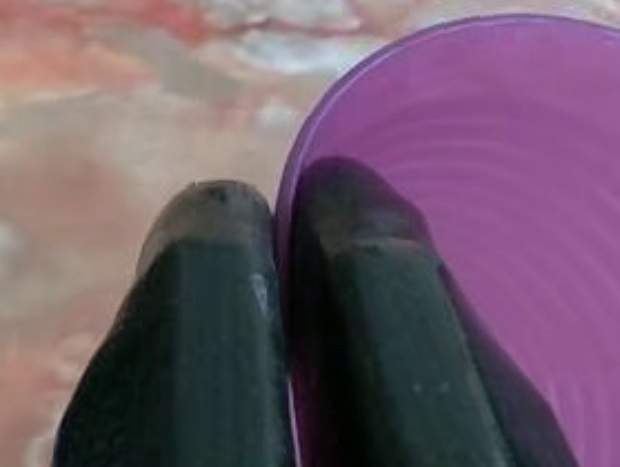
Operator: Say whether the point at 76,187 sits closer to the lens than the point at 43,401 does. Reply YES or NO.
Robot: NO.
Operator: Can you tell me whether the point at 461,67 or the point at 45,107 is closer to the camera?
Robot: The point at 461,67.
Operator: Let me know whether the point at 352,18 is farther from the camera than 40 in. Reply YES or NO.
Robot: NO.
Operator: Say the depth of the point at 456,78.
Robot: Roughly 5.0 in.
Operator: Is it more than 4 in from the camera to the point at 347,299? Reply YES or NO.
Robot: NO.
